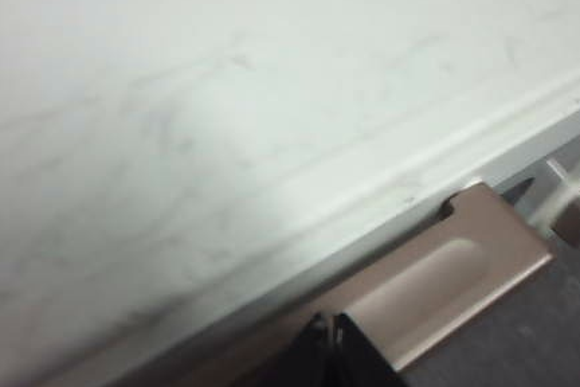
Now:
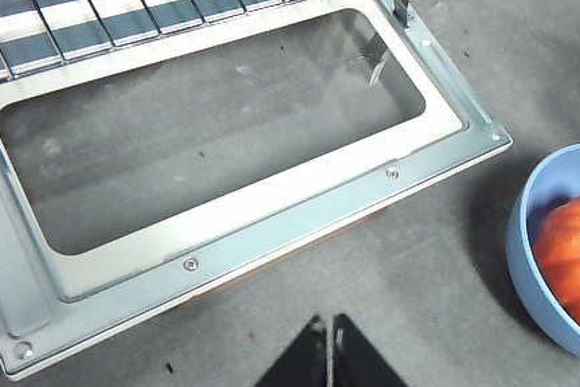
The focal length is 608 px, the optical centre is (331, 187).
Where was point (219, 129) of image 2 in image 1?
out of view
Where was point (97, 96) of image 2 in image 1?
out of view
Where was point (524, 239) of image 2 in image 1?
out of view
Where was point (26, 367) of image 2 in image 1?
out of view
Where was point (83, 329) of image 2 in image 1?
out of view
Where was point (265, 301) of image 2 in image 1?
out of view
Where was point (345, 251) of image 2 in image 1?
out of view
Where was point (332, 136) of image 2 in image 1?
out of view
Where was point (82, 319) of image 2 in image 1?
out of view
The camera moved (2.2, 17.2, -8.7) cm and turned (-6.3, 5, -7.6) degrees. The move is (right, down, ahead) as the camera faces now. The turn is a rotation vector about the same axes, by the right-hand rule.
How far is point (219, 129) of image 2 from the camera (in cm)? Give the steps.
Match in image 1: out of view, so can't triangulate
Depth ~ 36.8 cm
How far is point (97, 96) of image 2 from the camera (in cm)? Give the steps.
Match in image 1: out of view, so can't triangulate
Depth ~ 35.6 cm
